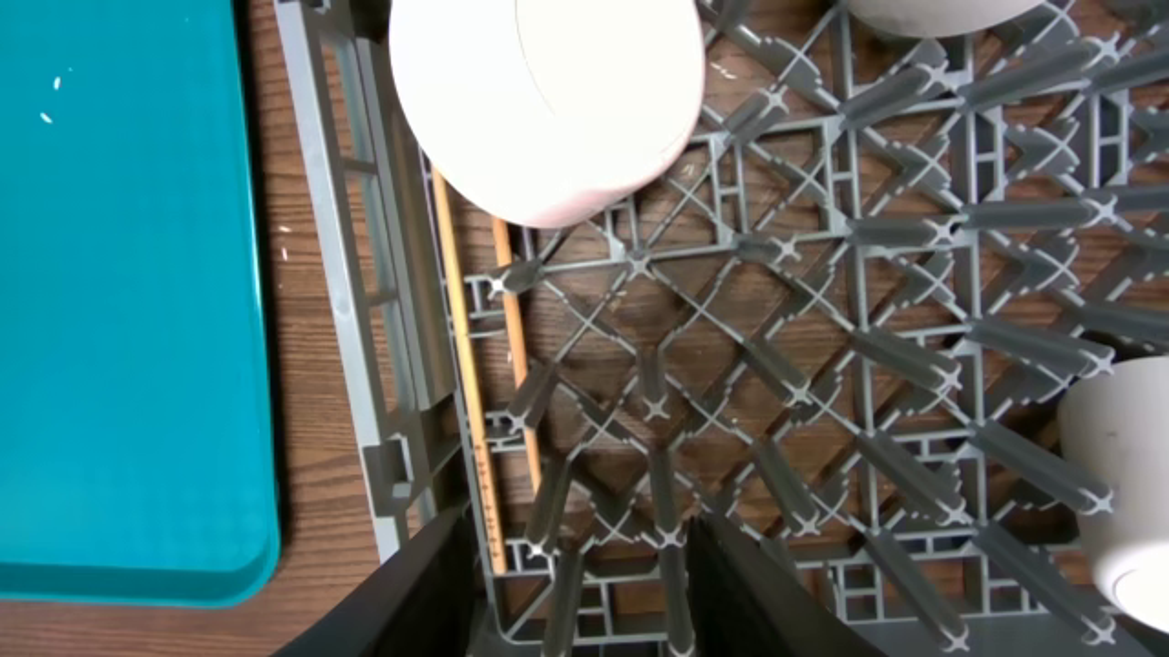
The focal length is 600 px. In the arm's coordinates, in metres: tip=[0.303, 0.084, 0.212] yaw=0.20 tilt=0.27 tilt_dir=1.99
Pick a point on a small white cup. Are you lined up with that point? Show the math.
Small white cup: at (1115, 407)
Where the gripper would land: (605, 326)
Offset right in the image ~ 0.203 m
Offset up in the image ~ -0.020 m
Image right, in the arm's axes = (cos(yaw), sin(yaw)) = (cos(0.20), sin(0.20)) = (0.980, 0.199)
Image up, in the arm's axes = (-sin(yaw), cos(yaw)) = (-0.199, 0.980)
Move = offset right * image right + offset up * image up = 0.203 * (0.980, 0.199) + (-0.020) * (-0.199, 0.980) = (0.203, 0.021) m
New position = tip + move = (0.303, 0.084) + (0.203, 0.021) = (0.506, 0.105) m
Length of the move = sqrt(0.203**2 + 0.021**2) = 0.204 m
Lined up (within 0.02 m)? 0.204 >= 0.02, so no
